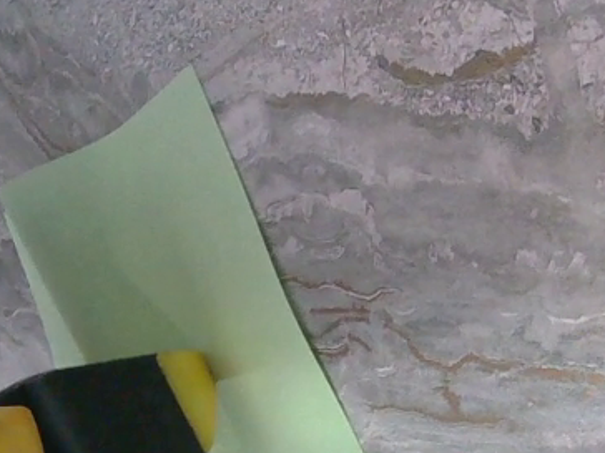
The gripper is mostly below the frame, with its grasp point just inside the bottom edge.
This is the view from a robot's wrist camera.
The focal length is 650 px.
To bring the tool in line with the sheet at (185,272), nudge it left.
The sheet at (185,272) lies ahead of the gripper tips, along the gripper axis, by 13 cm.
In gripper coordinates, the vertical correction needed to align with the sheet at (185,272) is 5 cm down.
